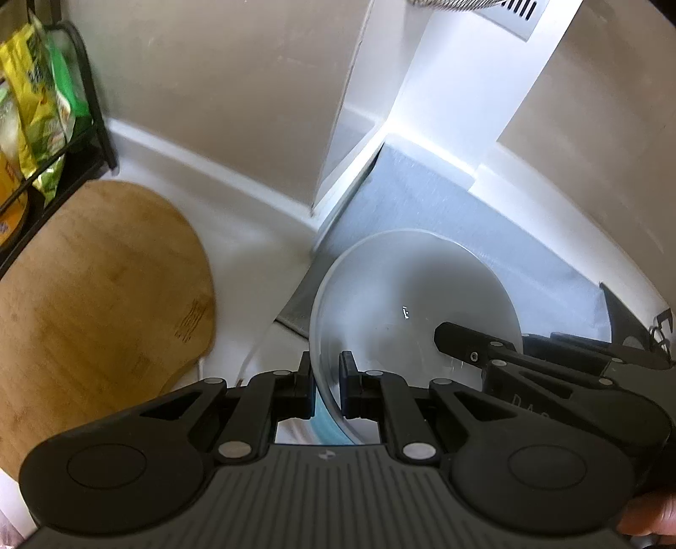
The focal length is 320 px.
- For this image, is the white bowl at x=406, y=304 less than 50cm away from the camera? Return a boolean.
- true
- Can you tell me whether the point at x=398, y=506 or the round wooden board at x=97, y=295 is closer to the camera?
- the point at x=398, y=506
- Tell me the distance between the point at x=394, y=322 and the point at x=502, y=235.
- 30.8cm
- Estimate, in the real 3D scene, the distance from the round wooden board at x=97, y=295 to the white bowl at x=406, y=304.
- 24.8cm
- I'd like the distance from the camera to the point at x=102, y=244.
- 24.6cm
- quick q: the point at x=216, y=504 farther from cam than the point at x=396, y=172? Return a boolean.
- false
